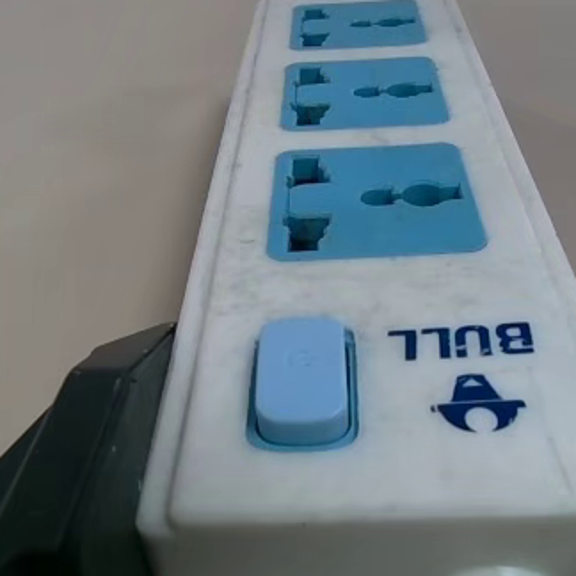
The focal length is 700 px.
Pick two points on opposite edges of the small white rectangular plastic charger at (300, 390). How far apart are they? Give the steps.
Real size ≈ 5.9 cm
Edge pixels: (152, 452), (574, 277)
Size in pixels = sqrt((574 - 152)^2 + (452 - 277)^2) = 457 px
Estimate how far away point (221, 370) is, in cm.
8.6
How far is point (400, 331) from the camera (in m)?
0.090
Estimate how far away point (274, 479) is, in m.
0.074
